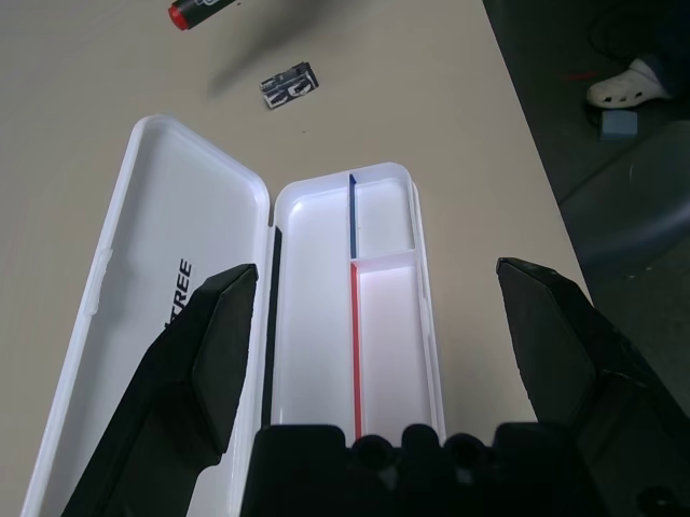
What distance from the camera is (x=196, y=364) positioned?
3.31 inches

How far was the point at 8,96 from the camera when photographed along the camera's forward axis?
0.465m

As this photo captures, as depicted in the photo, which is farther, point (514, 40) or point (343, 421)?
point (514, 40)

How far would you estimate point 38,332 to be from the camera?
28.4 cm

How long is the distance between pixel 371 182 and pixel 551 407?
0.195 m

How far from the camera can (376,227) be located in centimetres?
24.7

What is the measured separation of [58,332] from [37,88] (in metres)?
0.326

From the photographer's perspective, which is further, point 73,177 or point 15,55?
point 15,55

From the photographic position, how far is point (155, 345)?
8.7 centimetres

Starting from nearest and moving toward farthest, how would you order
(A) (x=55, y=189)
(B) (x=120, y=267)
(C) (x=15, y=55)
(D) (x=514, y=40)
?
(B) (x=120, y=267)
(A) (x=55, y=189)
(C) (x=15, y=55)
(D) (x=514, y=40)

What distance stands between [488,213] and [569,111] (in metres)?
1.131

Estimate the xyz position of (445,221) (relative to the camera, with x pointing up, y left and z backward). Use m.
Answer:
(0.023, -0.056, -0.239)

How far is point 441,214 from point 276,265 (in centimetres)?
10.0

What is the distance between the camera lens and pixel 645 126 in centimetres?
108.5

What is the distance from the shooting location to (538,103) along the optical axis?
1.189 m

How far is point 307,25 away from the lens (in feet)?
1.201

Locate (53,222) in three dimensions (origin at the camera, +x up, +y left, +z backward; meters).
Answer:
(0.032, 0.235, -0.335)

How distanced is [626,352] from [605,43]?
1.489m

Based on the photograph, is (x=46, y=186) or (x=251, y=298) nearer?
(x=251, y=298)

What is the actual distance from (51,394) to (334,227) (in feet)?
0.661

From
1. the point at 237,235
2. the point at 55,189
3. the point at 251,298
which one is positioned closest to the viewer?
the point at 251,298

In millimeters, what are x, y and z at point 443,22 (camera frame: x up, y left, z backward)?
(182, -74, -319)

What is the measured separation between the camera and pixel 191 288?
204 millimetres
